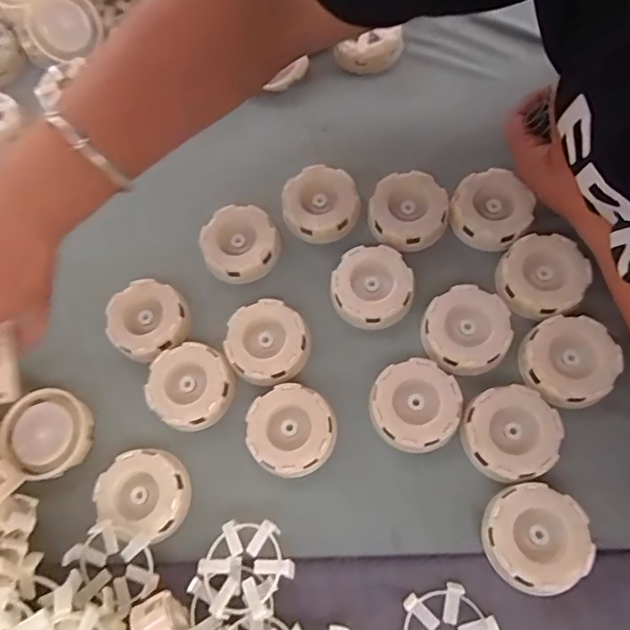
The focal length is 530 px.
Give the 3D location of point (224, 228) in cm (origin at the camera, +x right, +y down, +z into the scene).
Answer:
(-7.4, -7.0, 42.7)

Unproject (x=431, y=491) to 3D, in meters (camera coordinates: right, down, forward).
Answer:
(0.079, 0.120, 0.359)

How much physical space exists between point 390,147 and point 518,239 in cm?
14.3

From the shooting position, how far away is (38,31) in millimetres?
476

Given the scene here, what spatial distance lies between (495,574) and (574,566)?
4.7cm

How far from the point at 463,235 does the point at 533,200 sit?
0.055 metres

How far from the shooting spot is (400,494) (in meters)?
0.361

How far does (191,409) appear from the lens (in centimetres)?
37.9

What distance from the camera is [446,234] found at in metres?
0.415

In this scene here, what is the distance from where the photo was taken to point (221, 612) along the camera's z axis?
1.046 feet

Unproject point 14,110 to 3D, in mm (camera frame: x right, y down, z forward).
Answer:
(-281, -191, 491)

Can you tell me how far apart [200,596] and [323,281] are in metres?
0.240

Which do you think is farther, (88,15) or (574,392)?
(88,15)

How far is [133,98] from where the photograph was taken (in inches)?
12.99

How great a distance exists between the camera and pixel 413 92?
1.534 feet

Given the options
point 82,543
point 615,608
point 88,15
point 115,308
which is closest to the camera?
point 615,608

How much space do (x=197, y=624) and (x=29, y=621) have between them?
0.097 metres

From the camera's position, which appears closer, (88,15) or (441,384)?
(441,384)

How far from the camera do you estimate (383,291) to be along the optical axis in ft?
1.295

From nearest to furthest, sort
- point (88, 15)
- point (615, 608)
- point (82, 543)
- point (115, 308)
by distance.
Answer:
point (615, 608), point (82, 543), point (115, 308), point (88, 15)

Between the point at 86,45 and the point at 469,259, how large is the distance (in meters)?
0.410

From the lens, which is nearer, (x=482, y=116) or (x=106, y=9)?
(x=482, y=116)

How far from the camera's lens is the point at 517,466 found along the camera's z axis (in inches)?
13.25
